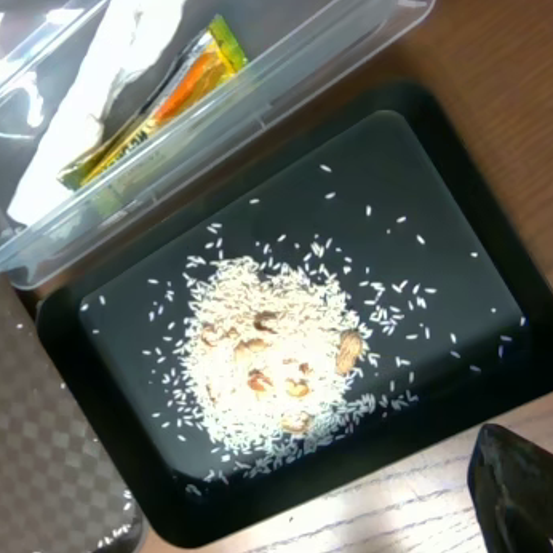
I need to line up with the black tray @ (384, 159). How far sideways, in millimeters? 103 mm to the right
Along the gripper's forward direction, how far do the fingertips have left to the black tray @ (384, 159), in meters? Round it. Approximately 0.24 m
